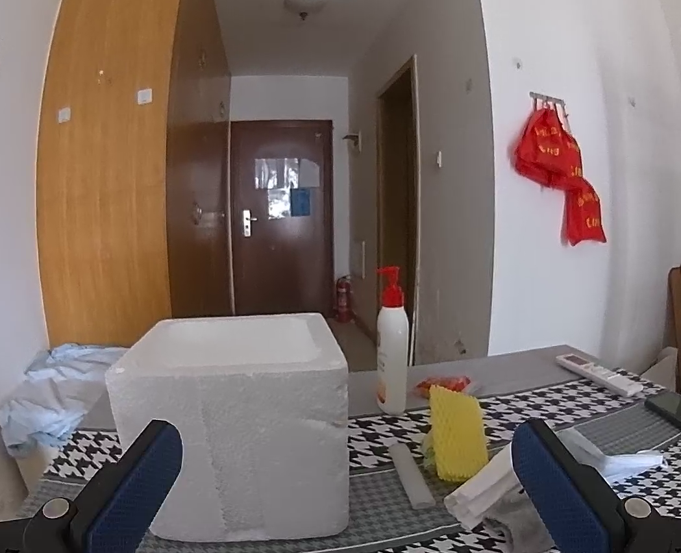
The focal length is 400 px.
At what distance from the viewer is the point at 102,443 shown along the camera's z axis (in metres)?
0.420

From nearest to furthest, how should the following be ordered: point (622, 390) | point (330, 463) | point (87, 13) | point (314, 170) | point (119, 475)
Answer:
point (119, 475), point (330, 463), point (622, 390), point (87, 13), point (314, 170)

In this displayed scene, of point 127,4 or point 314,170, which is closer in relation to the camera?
point 127,4

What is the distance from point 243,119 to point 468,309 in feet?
10.086

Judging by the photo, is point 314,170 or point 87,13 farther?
point 314,170

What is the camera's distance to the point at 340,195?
4.040 m

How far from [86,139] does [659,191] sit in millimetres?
2826

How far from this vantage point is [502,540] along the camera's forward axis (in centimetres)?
26.9

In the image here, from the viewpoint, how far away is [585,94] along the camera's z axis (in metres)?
1.532

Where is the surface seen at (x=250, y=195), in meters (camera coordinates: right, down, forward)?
(-0.895, -0.817, 3.866)

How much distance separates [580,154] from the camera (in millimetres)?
1449

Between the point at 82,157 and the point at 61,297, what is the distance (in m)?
0.566

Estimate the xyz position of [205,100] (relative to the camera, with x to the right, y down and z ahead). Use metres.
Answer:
(-0.829, -1.098, 2.204)

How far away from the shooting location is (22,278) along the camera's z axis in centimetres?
116.3

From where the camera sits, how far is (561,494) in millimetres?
72

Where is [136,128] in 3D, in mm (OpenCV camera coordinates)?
(-779, -580, 1317)

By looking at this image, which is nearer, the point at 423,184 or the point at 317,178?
the point at 423,184

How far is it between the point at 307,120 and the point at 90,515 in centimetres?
416.8

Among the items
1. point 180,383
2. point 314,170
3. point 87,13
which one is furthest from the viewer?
point 314,170

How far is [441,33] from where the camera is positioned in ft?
5.906

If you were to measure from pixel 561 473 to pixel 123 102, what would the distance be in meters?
1.678

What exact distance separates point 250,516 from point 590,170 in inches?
76.48

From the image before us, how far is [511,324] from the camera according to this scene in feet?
5.227
